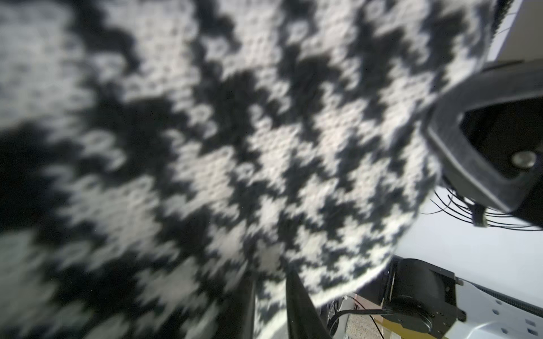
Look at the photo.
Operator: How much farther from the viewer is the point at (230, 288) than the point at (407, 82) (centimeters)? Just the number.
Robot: 2.6
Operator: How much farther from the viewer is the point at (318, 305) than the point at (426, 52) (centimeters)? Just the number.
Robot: 6.0
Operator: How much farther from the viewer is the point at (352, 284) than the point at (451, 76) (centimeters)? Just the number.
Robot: 5.7
